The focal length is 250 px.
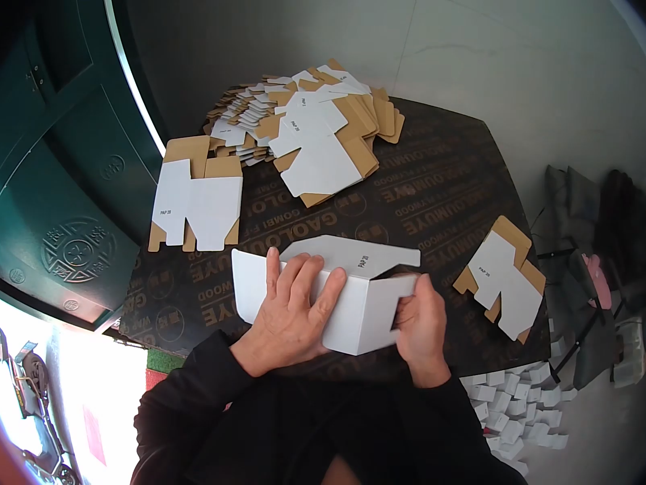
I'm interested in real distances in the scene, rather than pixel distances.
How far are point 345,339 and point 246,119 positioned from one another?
0.49 metres

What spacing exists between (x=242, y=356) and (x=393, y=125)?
597mm

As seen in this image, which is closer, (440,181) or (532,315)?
(532,315)

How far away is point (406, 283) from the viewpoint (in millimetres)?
280

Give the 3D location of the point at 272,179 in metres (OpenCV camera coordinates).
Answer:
(-0.106, -0.132, 0.501)

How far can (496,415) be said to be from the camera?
0.83 meters

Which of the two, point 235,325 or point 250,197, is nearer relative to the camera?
point 235,325

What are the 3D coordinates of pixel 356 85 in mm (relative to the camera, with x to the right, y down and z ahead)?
(85, -419, 564)

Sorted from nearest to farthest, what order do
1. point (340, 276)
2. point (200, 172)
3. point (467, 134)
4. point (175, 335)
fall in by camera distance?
point (340, 276) → point (175, 335) → point (200, 172) → point (467, 134)

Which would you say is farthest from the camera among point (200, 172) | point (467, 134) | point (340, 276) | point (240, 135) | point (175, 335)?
point (467, 134)

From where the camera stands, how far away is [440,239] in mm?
457

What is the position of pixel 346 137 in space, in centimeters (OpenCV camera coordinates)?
(4.8, -22.2, 49.4)

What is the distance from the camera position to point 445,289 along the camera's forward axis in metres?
0.41

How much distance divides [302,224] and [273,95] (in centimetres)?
31.5

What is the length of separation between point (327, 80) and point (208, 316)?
59.3 centimetres

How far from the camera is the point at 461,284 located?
41.1 centimetres

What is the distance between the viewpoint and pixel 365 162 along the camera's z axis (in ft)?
1.63

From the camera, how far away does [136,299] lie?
1.193 feet

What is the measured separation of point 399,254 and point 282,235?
0.22 meters

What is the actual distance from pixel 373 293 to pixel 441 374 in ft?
0.50

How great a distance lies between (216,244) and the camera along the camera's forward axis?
1.389 feet

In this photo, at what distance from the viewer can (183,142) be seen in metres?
0.45
